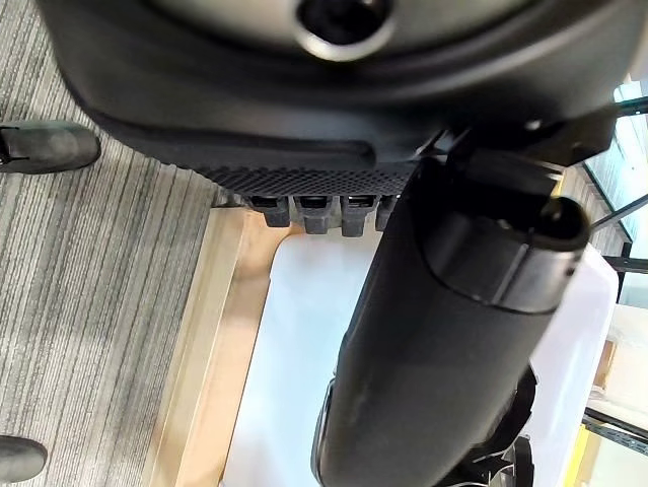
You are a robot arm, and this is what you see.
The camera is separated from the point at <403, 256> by 70 mm.
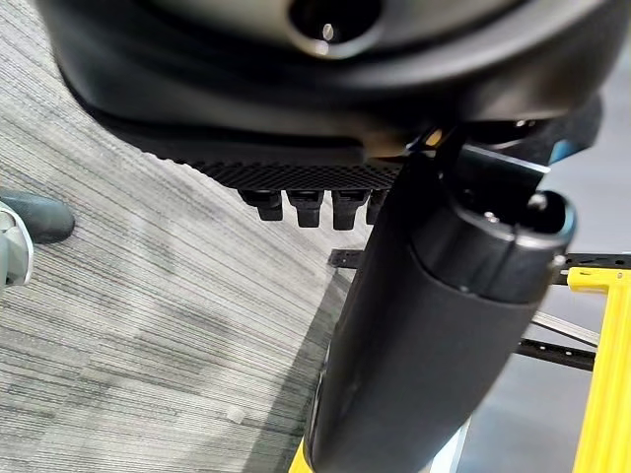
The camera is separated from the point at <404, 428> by 79 mm.
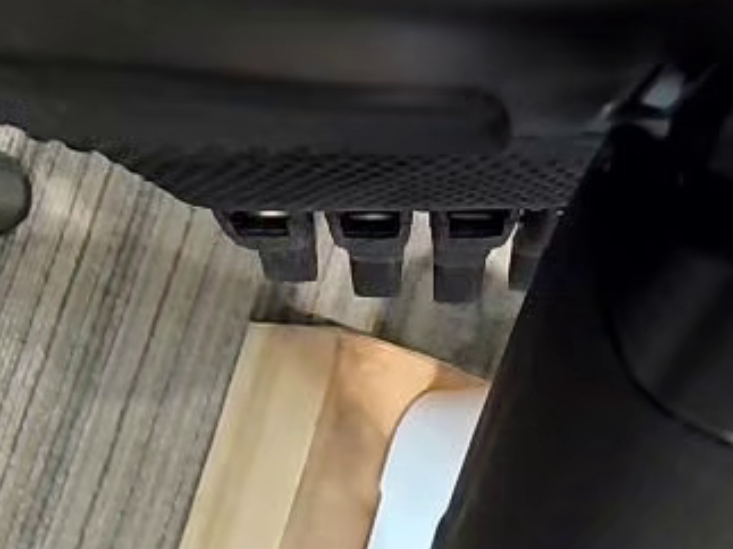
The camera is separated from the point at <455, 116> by 62 mm.
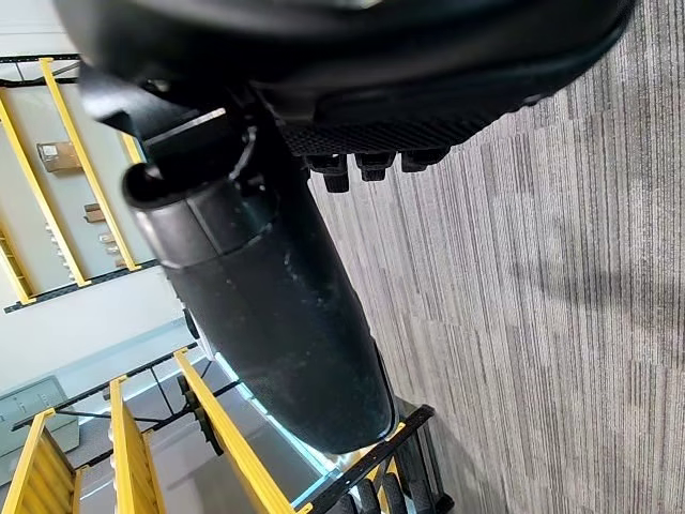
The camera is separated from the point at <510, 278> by 692 mm.
